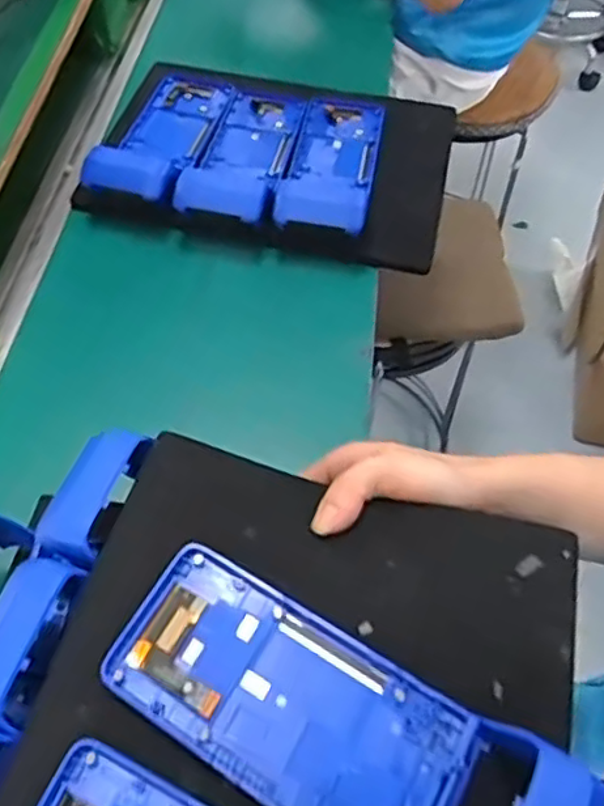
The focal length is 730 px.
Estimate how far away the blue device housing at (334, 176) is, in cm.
71.2
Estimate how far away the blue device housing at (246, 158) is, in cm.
71.7
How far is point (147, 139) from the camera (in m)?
0.714
